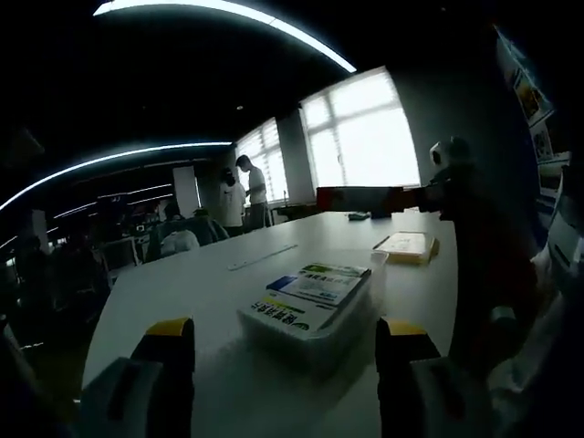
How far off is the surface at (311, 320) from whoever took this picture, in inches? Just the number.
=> 7
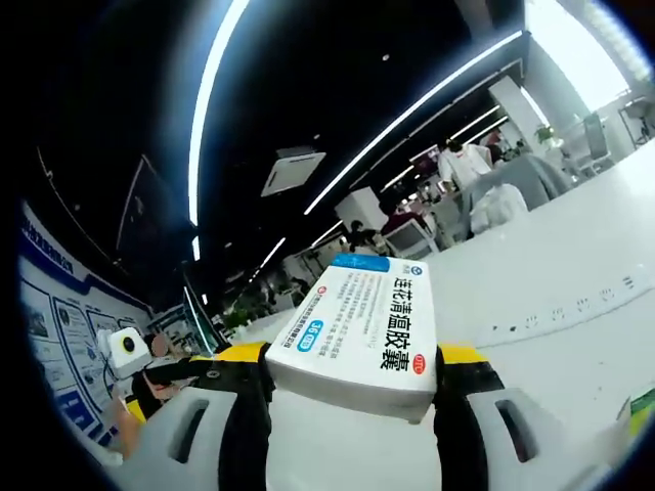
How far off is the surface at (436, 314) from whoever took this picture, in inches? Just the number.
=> 17
